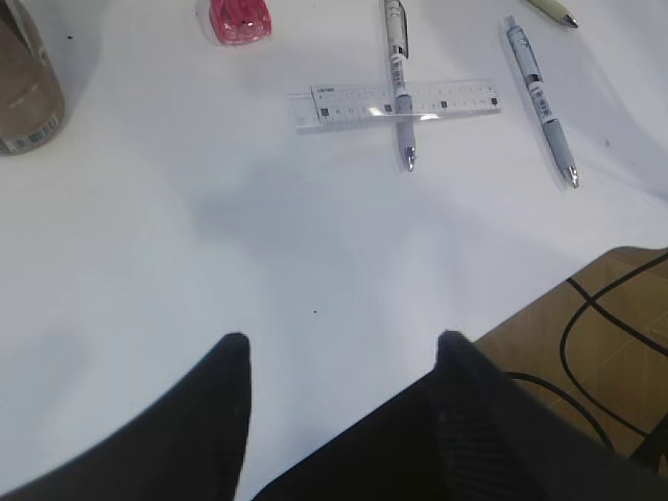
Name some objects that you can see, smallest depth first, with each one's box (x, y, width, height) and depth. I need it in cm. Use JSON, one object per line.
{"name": "brown bottle", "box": [0, 0, 65, 156], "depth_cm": 25.5}
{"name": "clear plastic ruler", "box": [288, 79, 213, 54], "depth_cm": 33.9}
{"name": "gray pen", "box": [384, 0, 32, 172], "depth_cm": 37.9}
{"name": "gray pen", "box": [506, 17, 73, 171], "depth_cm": 40.4}

